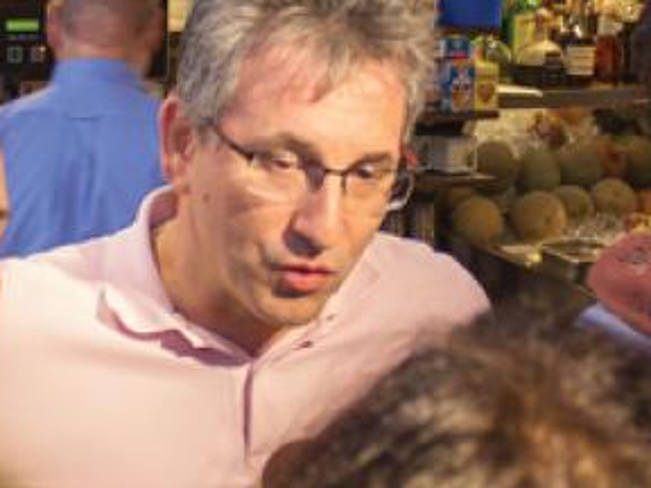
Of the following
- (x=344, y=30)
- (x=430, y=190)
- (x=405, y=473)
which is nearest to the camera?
(x=405, y=473)

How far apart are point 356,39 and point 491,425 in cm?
112

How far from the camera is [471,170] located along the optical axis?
491 centimetres

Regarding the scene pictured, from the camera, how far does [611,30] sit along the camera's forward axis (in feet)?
18.8

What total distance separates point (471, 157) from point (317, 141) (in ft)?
10.5

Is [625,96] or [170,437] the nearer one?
[170,437]

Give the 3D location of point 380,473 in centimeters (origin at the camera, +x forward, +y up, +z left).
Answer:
(67, -9, -2)

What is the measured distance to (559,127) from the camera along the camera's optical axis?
578 cm

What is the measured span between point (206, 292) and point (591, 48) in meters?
3.96

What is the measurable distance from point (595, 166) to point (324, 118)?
12.7ft

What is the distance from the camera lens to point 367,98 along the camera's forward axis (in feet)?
5.76

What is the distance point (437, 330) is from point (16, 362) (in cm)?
104

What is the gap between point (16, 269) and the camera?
1855 mm

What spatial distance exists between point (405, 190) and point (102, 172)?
169 cm

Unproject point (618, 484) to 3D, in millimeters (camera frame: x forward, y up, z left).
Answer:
(651, -93, -113)

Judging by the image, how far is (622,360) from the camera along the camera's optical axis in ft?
2.36

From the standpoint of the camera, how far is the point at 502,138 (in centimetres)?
593

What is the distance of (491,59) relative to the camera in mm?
5188

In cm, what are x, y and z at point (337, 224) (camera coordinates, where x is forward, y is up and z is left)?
(174, 2, -1)

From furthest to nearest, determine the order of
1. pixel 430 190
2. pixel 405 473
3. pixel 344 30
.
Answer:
pixel 430 190 > pixel 344 30 > pixel 405 473

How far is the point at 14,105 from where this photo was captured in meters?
3.76

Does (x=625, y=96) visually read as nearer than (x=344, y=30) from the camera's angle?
No
